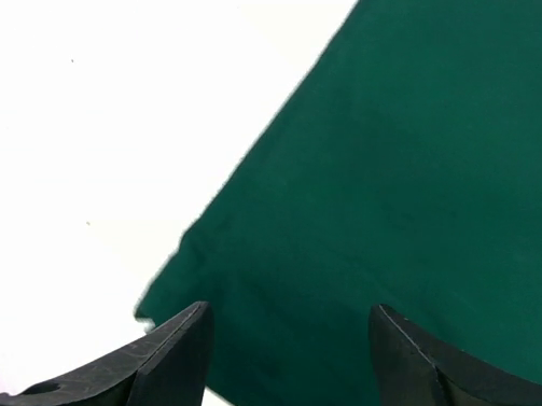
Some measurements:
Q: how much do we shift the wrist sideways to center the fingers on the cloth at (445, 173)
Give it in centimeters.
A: right 7.8 cm
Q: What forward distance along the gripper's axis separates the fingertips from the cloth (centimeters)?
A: 7.9 cm
